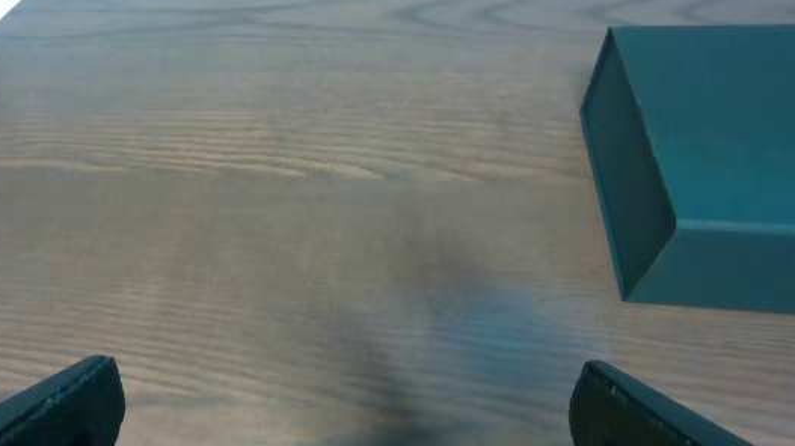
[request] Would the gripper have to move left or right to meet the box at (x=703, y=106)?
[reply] Right.
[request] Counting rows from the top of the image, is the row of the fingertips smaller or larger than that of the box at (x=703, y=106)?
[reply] Larger.
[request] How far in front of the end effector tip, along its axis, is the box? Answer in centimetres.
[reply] 21.9 cm.
